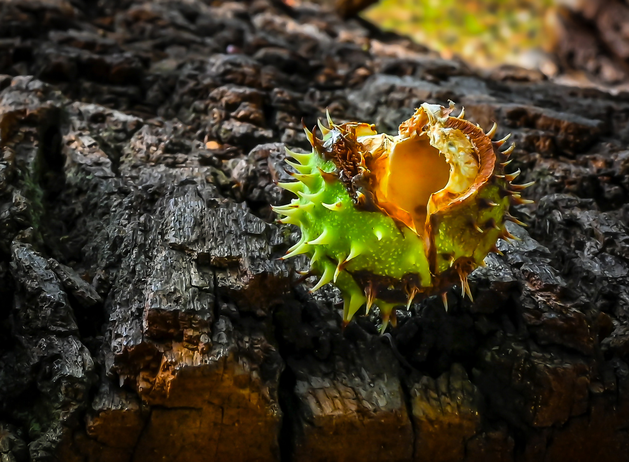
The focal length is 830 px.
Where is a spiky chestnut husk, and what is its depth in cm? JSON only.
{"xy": [400, 207], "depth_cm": 20.1}
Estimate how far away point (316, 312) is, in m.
0.213
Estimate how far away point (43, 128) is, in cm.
25.0
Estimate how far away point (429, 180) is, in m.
0.207
